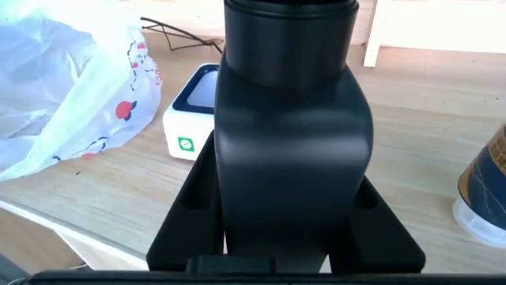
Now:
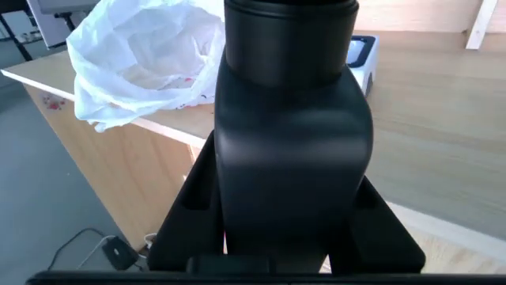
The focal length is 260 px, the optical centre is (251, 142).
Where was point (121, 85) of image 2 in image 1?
out of view
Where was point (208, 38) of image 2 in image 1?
[88, 55]
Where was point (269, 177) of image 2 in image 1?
on the gripper
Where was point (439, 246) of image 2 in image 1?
out of view
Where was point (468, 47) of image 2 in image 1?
[365, 64]
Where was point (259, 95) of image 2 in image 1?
on the gripper
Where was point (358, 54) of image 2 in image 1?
hidden
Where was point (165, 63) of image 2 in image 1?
[28, 92]
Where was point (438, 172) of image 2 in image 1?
hidden
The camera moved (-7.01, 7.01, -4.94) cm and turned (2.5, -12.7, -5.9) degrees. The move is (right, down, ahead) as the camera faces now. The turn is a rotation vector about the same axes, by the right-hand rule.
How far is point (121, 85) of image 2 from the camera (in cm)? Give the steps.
In image 1: out of view, so can't triangulate
Estimated depth ≈ 37.3 cm
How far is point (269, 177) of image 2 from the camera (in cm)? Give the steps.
In image 1: it moves with the camera, so can't triangulate
Estimated depth ≈ 6.2 cm
